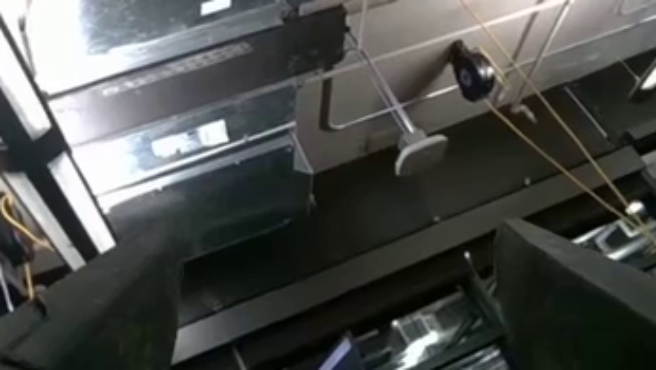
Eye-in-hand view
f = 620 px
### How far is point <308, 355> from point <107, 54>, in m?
Roughly 2.21 meters.

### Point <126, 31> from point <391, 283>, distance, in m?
Roughly 2.24 meters.

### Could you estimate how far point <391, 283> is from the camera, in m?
Roughly 3.67 meters.

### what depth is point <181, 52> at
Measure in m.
Roughly 2.20 meters.

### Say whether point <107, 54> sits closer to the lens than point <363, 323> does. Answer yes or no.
Yes.

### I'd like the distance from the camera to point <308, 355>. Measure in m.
Roughly 3.62 meters.

